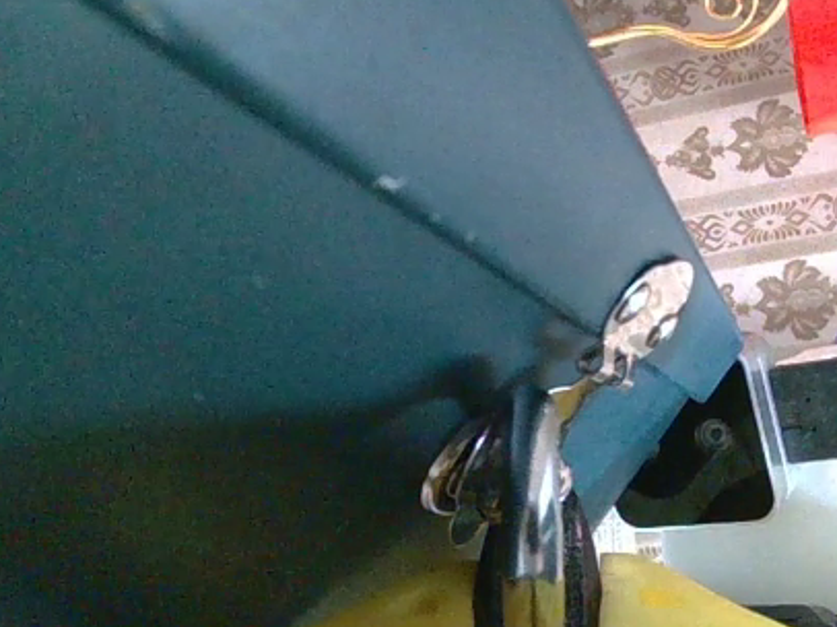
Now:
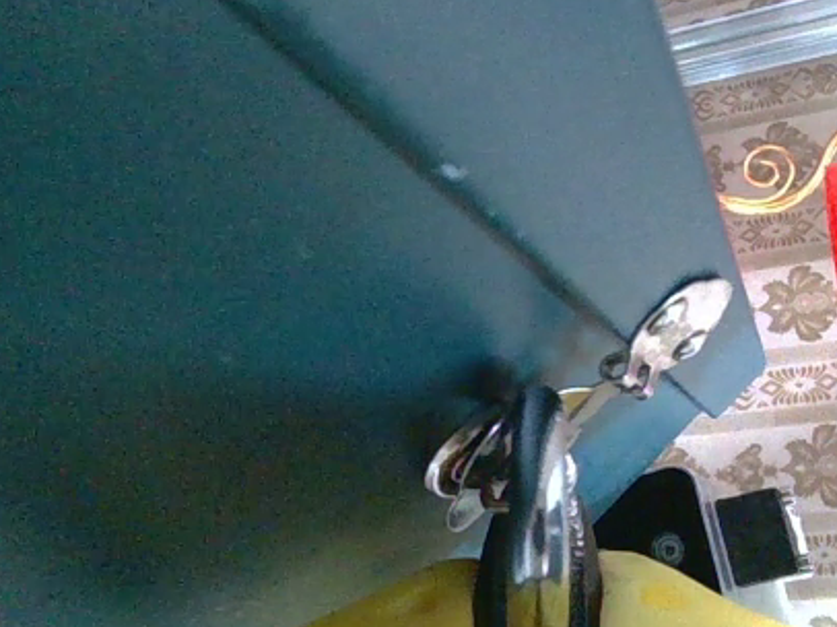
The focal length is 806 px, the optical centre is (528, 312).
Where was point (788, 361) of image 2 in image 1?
[758, 200]
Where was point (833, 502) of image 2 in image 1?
[804, 335]
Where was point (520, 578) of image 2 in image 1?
moved
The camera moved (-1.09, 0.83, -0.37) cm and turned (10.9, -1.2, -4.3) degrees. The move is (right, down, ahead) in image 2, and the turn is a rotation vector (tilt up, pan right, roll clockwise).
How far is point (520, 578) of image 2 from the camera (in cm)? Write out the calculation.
Match in image 1: it moved, so can't triangulate
Depth ≈ 6.9 cm
